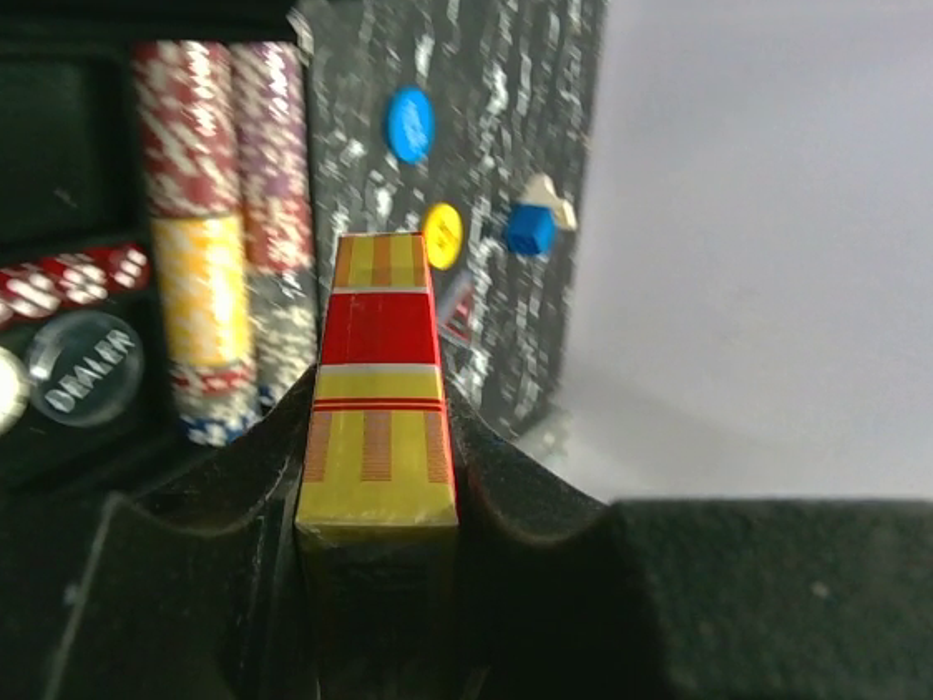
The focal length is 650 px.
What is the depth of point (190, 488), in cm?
8.1
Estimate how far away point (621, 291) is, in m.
0.812
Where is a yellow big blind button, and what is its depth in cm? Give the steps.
Pixel: (444, 229)
Endpoints: (443, 203), (443, 269)
Apparent size = 269 - 203 = 66 px
Physical size ≈ 5.4 cm
Depth = focal length · physical size / apparent size = 650 · 5.4 / 66 = 53.2 cm
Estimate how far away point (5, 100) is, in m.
0.236
